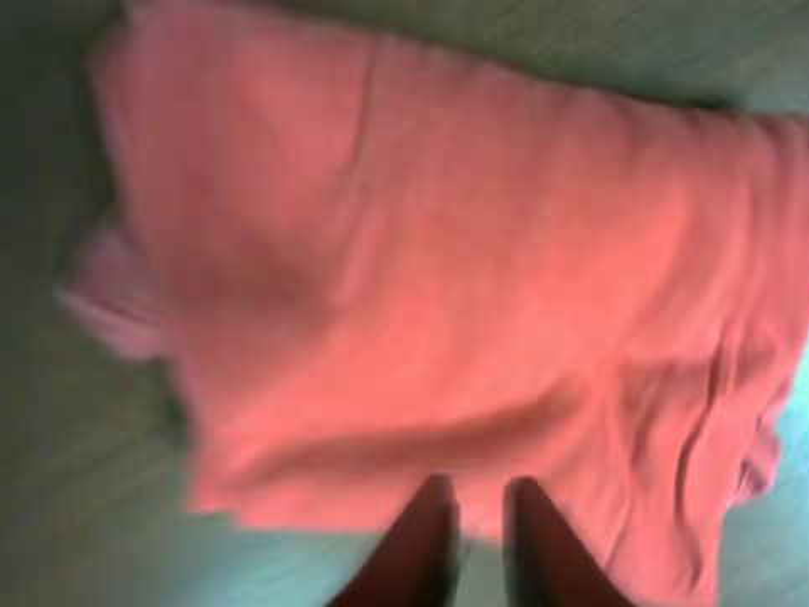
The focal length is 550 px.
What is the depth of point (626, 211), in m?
0.145
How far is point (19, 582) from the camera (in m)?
0.260
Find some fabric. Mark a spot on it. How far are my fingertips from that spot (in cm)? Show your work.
Where the fingertips would meet: at (477, 502), depth ≈ 9.5 cm
Fabric: at (474, 268), depth ≈ 15.3 cm
Forward = object depth - fingertip depth = 15.3 - 9.5 = 5.8 cm
Right of the fingertips ≈ -0.1 cm
Down from the fingertips ≈ -4.4 cm
Distance = √(forward² + right² + down²) = √(5.8² + (-0.1)² + (-4.4)²) = 7.3 cm
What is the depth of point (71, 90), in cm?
20.9
